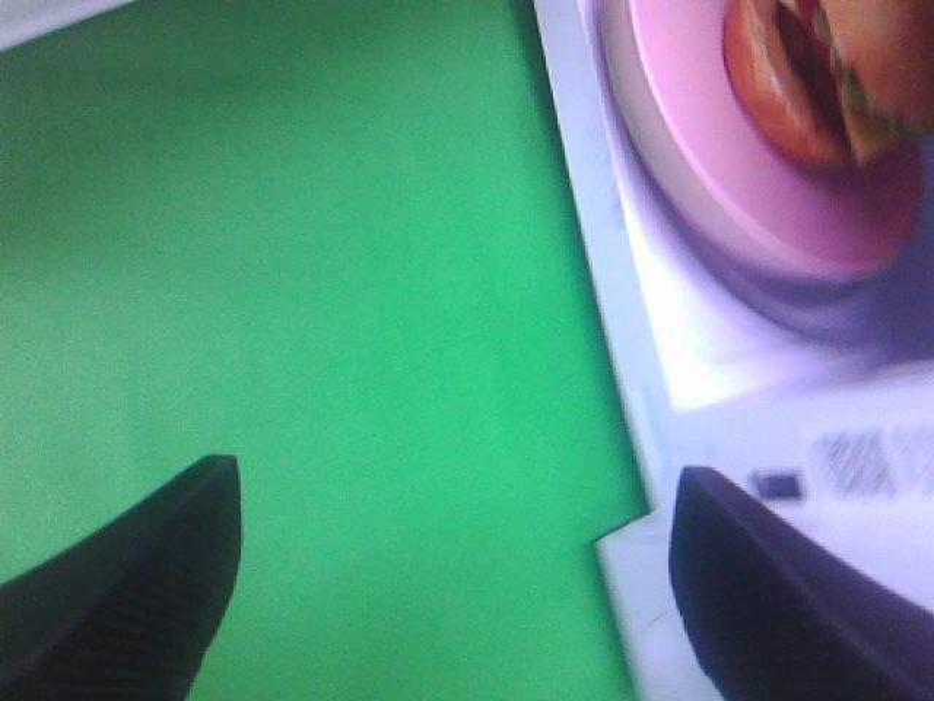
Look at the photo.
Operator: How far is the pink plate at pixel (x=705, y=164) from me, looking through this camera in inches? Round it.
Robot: about 12 inches
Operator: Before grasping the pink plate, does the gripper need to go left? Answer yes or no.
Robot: no
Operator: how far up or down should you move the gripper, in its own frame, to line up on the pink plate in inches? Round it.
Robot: up: 1 inch
